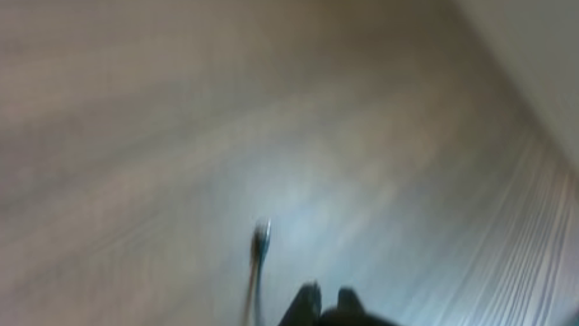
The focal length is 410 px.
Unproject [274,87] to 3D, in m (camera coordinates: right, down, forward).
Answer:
(-0.014, -0.074, 0.404)

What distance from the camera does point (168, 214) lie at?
29.4 cm

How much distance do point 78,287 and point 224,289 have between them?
0.294 feet

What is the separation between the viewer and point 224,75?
0.376m

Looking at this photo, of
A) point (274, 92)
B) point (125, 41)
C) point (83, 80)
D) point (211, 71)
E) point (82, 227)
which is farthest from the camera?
point (274, 92)

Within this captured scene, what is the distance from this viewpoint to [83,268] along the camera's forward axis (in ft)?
0.831

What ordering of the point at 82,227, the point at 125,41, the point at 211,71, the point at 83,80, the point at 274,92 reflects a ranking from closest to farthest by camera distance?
the point at 82,227 < the point at 83,80 < the point at 125,41 < the point at 211,71 < the point at 274,92

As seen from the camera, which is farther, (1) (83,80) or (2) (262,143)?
(2) (262,143)

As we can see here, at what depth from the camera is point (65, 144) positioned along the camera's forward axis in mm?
278

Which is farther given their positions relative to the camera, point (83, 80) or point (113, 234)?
point (83, 80)

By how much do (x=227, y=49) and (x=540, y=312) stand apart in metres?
0.494

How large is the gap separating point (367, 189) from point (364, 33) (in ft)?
0.770

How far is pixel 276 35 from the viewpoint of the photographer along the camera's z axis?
43.9 cm

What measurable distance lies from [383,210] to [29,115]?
0.305 m

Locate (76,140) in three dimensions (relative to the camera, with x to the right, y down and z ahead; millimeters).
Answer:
(-137, -15, 283)

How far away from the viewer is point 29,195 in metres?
0.255

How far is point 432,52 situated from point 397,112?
0.192 metres

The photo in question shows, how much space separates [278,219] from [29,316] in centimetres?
17.2

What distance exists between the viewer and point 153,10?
14.27 inches

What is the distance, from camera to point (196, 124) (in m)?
0.338

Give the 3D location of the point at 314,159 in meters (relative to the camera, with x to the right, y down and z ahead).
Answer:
(0.025, -0.003, 0.393)

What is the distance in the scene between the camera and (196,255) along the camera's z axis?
0.293m

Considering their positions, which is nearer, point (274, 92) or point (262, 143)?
point (262, 143)
